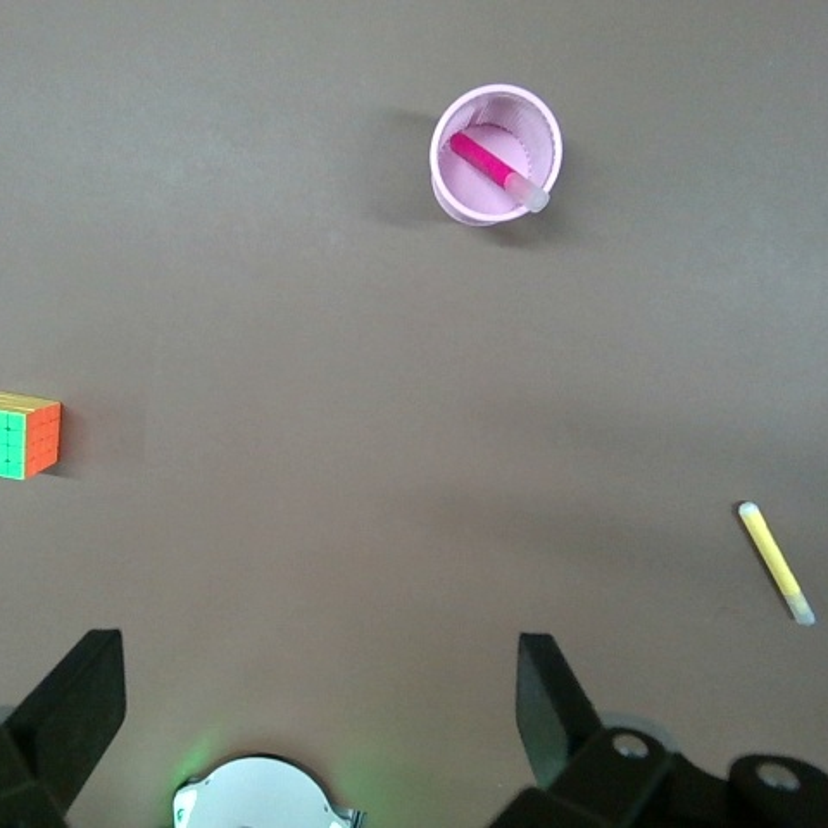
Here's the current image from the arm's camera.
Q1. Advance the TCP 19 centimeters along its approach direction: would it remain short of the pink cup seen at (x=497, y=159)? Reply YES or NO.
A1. YES

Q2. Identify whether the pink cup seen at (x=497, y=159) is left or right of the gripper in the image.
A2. right

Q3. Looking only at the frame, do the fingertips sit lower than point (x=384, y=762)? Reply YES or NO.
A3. NO

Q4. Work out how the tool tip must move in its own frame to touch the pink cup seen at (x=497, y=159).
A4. 10.8 centimeters right / 22.6 centimeters up / 34.9 centimeters forward

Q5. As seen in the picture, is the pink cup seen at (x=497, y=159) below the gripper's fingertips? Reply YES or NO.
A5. NO

